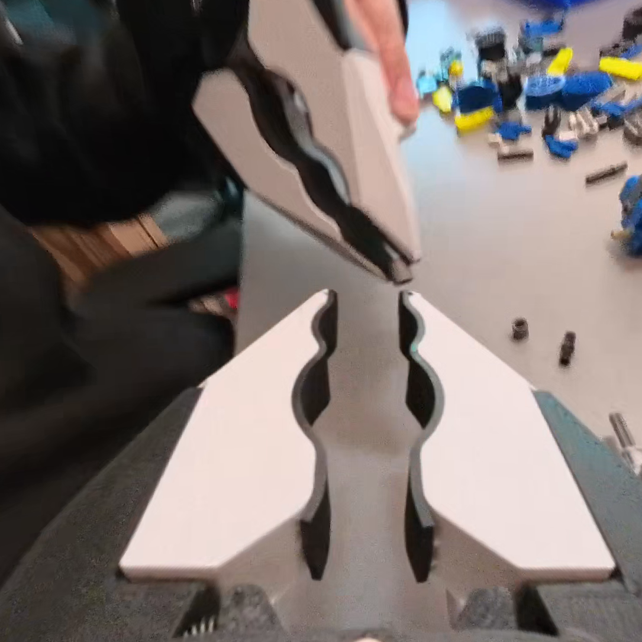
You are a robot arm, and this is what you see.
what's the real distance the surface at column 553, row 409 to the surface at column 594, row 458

The distance is about 0.012 metres.

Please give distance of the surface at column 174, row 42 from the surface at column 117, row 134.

Somewhere around 0.162 metres.

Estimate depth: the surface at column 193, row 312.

Roughly 0.365 metres.

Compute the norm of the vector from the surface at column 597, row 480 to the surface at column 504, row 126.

Approximately 0.340 metres.

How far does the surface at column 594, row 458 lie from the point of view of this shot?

Around 0.074 metres.

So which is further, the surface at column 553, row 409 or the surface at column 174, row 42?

The surface at column 174, row 42 is further away.

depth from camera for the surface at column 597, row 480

Looks like 0.070 metres.

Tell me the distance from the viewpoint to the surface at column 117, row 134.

0.325 metres, roughly.

